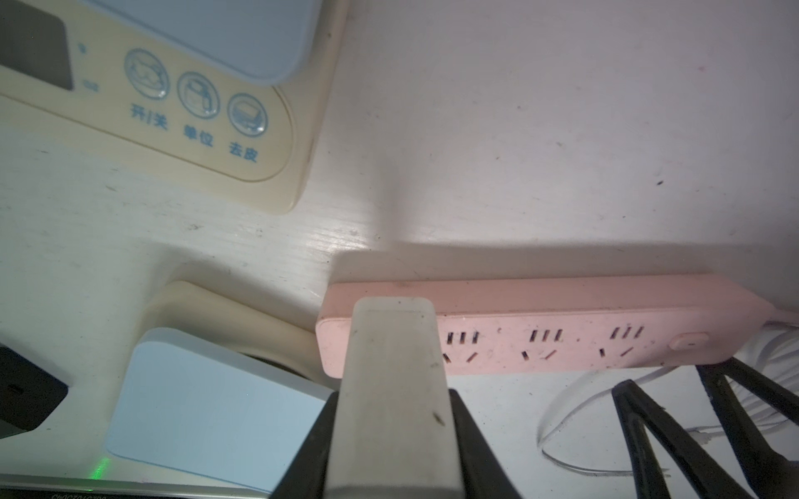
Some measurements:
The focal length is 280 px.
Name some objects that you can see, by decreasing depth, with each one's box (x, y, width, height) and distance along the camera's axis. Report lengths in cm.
light blue box: [105, 328, 227, 165], 14.7 cm
pink power strip: [316, 274, 458, 104], 13.6 cm
digital kitchen scale: [0, 0, 348, 213], 8.9 cm
light blue box: [83, 0, 239, 86], 7.3 cm

